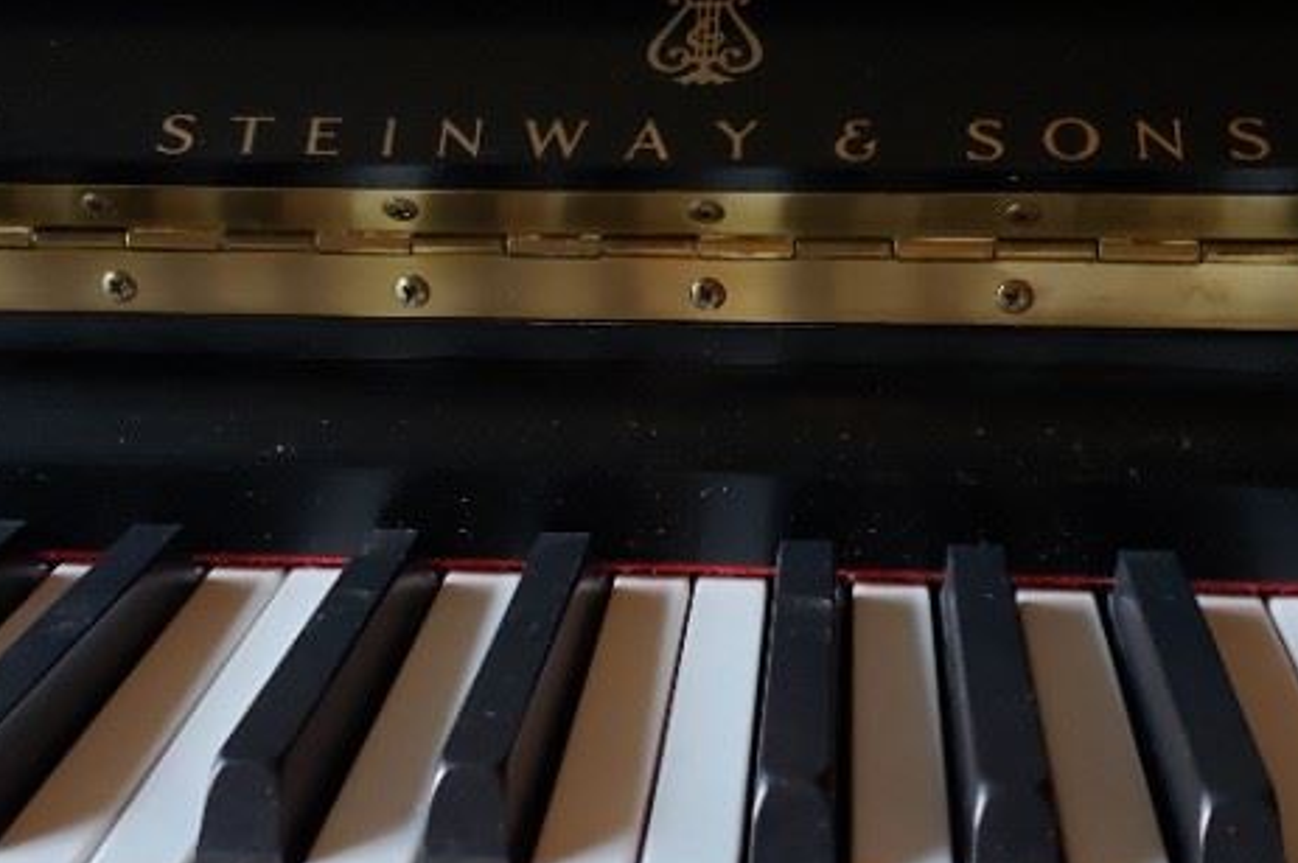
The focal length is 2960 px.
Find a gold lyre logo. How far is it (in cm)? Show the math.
Position in the image: (705, 40)
Edge pixels: (646, 54), (752, 29)
Apparent span = √((752 − 646)² + (54 − 29)²) = 109 px
Actual span ≈ 1.8 cm
Depth = focal length × actual span ÷ apparent span = 2960 × 1.8 ÷ 109 = 48.9 cm
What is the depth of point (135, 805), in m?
0.432
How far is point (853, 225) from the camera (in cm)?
48.7
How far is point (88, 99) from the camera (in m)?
0.500
